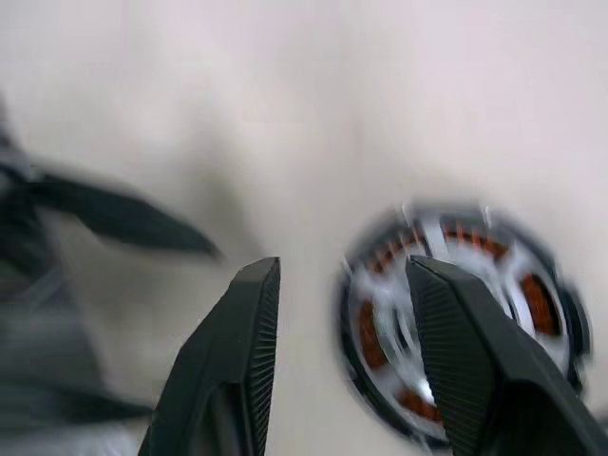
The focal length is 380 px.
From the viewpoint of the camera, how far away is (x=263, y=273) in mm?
83

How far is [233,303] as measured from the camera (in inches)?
2.84

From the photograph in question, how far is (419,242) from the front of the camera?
0.139 meters

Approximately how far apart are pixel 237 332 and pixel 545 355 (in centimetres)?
5.1

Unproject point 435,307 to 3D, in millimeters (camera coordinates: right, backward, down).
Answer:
(29, -80, 17)

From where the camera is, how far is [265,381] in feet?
0.227

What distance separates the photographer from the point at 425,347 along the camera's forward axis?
87 millimetres

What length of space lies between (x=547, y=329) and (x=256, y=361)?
0.109 meters

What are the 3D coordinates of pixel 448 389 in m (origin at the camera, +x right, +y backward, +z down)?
(0.030, -0.073, 0.032)

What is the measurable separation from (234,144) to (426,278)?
0.134m

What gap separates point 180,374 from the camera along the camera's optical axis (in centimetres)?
6.0

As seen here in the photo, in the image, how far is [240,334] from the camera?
65 mm

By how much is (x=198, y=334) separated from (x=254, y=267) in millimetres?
25

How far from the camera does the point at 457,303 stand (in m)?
0.069

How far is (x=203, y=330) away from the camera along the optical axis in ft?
0.220

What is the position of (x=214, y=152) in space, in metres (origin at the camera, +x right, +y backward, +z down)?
(-0.043, -0.189, -0.038)

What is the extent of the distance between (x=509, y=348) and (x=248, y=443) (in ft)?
0.150
